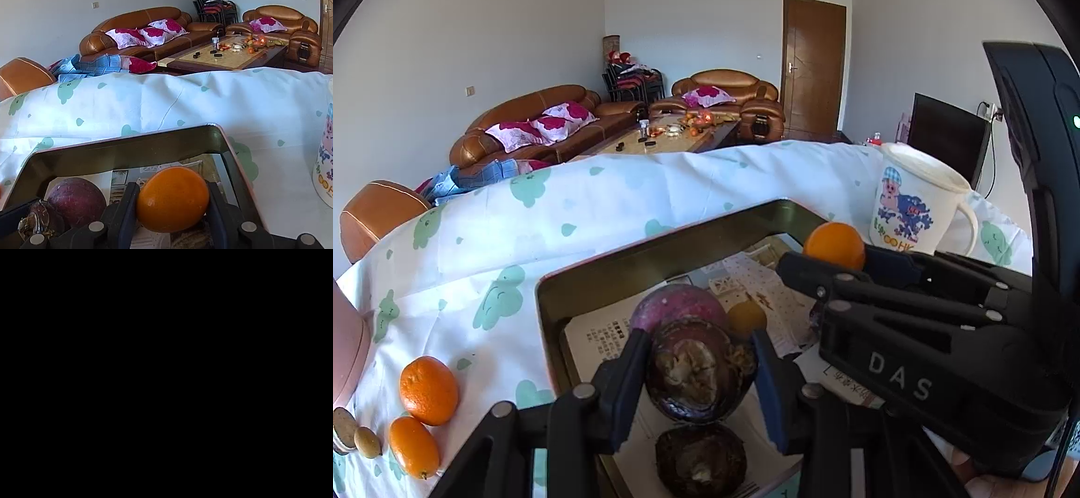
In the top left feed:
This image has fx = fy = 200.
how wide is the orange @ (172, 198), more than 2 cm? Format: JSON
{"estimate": true}

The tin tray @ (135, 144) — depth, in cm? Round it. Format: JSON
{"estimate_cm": 19}

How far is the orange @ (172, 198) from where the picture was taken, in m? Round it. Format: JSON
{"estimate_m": 0.10}

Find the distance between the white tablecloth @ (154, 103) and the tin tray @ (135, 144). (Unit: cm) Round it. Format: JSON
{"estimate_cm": 7}

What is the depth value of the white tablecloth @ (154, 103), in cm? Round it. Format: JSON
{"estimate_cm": 24}

